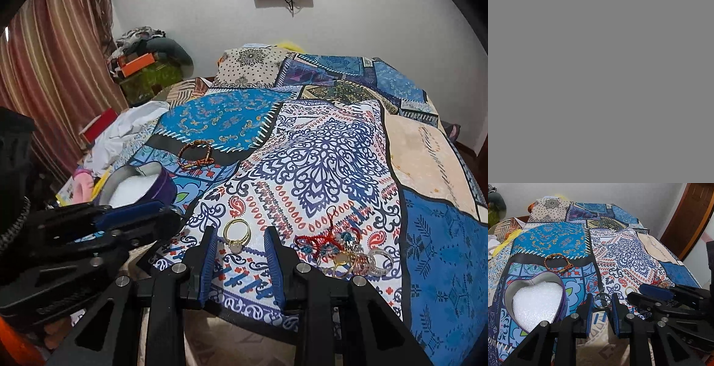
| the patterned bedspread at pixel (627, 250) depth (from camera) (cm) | 21.6 |
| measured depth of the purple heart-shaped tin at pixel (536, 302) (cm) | 12.0 |
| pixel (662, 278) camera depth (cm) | 19.8 |
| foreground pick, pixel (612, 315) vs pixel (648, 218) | pixel (612, 315) |
